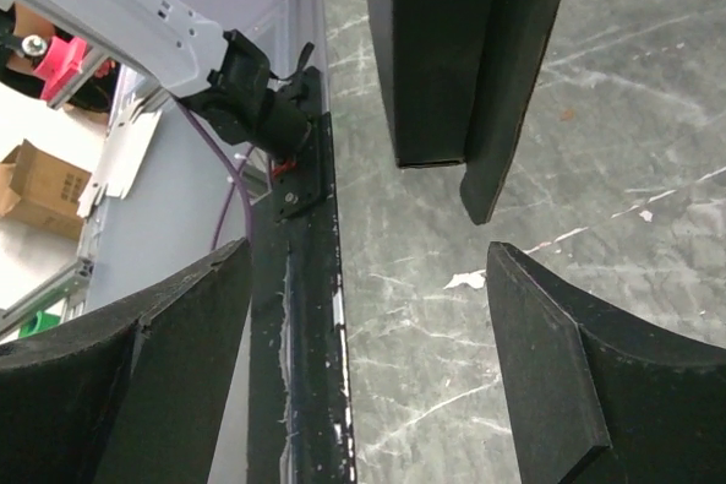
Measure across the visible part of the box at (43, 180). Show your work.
Actual size ≈ 34.8 cm
Edge pixels: (29, 224), (52, 156)
Size in the image = √((52 - 29)² + (224 - 156)²) = 72 px
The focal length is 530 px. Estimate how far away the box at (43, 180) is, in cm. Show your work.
Depth = focal length × actual size / size in the image = 530 × 34.8 / 72 = 256.2 cm
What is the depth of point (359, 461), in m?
0.393
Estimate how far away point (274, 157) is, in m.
0.590
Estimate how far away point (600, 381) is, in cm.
6.9
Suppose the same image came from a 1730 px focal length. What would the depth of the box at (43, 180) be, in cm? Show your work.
Depth = focal length × actual size / size in the image = 1730 × 34.8 / 72 = 836.2 cm
